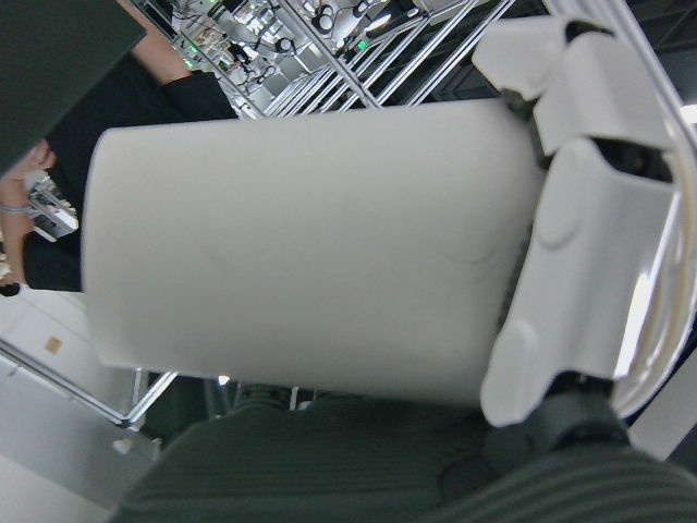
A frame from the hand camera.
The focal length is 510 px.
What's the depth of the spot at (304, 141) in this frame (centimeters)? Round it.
Approximately 10 centimeters.
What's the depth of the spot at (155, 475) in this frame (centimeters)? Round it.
Approximately 8 centimeters.
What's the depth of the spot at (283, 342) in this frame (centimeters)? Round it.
Approximately 10 centimeters.
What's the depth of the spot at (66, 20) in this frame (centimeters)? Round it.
Approximately 52 centimeters.
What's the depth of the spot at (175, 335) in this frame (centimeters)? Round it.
Approximately 11 centimeters.
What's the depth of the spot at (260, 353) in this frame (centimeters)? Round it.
Approximately 11 centimeters.
